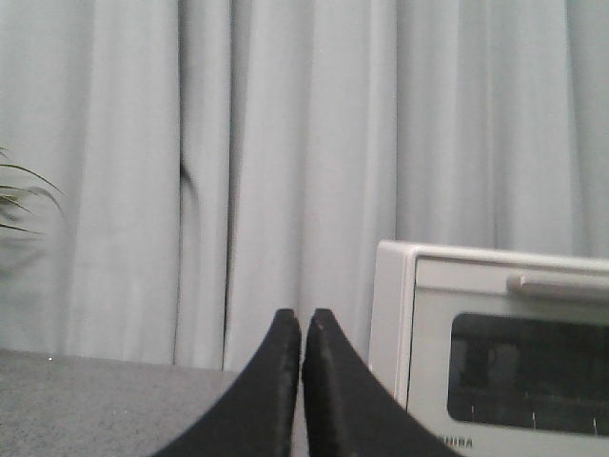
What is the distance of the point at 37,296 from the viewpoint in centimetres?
71.6

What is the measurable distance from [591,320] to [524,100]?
0.42 metres

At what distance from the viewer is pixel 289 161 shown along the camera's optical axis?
706 mm

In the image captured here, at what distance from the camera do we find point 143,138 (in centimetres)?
70.8

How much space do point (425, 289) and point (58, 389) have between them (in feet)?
1.51

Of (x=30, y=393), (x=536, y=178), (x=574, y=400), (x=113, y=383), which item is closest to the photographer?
(x=574, y=400)

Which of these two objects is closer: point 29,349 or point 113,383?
point 113,383

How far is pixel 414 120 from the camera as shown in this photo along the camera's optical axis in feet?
2.38

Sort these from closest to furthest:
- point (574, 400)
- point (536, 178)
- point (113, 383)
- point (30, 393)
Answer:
point (574, 400) → point (30, 393) → point (113, 383) → point (536, 178)

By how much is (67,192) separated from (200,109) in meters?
0.24

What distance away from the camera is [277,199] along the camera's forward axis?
70.3 cm

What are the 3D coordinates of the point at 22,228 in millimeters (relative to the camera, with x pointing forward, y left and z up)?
(710, 424, -28)

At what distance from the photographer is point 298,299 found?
0.71 metres

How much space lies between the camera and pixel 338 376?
0.265 feet

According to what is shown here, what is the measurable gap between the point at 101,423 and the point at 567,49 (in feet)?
2.53

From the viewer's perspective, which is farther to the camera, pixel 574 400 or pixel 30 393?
pixel 30 393

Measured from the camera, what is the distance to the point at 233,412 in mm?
69

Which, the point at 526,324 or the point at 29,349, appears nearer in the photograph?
the point at 526,324

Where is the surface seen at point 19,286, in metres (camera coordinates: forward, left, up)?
(0.714, 0.431, -0.115)

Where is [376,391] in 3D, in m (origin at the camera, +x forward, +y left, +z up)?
(0.077, -0.012, -0.030)

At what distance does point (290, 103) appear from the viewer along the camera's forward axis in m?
0.71

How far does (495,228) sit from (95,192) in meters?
0.61

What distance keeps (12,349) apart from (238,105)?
50.1 cm
